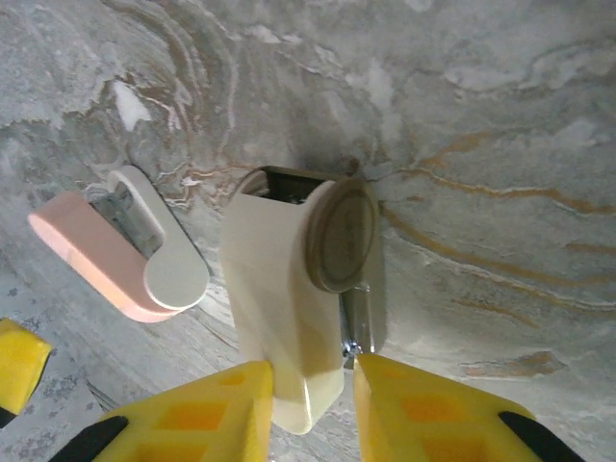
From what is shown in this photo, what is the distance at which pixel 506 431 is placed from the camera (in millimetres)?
58

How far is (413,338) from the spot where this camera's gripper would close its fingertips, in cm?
3.1

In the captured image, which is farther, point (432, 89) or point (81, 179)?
point (81, 179)

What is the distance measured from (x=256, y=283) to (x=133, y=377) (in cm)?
35.7

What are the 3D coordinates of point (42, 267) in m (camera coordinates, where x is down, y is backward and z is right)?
(0.038, -0.392, -0.281)

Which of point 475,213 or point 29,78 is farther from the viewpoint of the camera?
point 29,78

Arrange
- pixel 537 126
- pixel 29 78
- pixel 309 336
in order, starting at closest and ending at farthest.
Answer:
pixel 537 126, pixel 309 336, pixel 29 78

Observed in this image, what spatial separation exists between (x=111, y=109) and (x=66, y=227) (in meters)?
0.051

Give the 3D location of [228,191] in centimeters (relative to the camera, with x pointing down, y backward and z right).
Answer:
(-1.4, -12.6, -2.7)

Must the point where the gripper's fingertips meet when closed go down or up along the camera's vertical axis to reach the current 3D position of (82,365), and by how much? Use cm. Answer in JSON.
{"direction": "down", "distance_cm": 16.4}

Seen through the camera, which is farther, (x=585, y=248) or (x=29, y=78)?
(x=29, y=78)

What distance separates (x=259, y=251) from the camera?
7.7cm

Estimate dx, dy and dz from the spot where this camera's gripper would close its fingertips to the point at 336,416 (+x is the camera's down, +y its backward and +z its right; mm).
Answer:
(40, -58, 10)

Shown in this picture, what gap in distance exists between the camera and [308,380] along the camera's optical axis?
0.088m

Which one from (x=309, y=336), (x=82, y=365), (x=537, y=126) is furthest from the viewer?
(x=82, y=365)

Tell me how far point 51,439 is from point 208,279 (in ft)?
2.168

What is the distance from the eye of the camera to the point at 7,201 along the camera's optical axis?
349 mm

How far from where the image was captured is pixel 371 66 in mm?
76

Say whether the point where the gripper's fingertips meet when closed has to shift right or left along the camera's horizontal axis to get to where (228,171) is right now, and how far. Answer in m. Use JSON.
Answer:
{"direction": "left", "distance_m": 0.027}

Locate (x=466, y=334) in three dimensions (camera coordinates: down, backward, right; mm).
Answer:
(25, -92, 39)

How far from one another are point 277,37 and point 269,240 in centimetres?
4.8

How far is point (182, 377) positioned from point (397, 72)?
0.836ft

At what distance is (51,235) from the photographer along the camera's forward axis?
0.447 feet

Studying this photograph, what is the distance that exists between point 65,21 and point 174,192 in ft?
0.245

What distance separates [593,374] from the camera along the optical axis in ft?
0.253

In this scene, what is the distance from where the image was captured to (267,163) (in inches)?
4.25

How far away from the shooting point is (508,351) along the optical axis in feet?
0.285
